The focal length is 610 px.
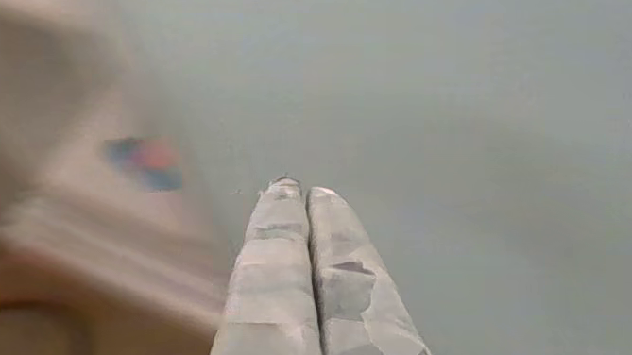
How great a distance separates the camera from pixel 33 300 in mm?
944

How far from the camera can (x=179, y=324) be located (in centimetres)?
92.3

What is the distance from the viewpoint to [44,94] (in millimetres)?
881

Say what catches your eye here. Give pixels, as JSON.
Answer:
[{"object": "door panel", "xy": [536, 127]}]

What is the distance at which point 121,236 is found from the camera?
3.023ft

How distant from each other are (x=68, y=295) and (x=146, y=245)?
174 millimetres

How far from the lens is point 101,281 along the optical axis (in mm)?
898

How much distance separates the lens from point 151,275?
2.916 ft

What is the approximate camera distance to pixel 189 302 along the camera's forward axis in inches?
34.17

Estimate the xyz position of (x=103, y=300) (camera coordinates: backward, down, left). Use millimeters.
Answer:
(-944, 200, 347)

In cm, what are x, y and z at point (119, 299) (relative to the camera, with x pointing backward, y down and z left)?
(-94.5, 19.8, 32.0)

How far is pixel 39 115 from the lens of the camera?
0.904 metres
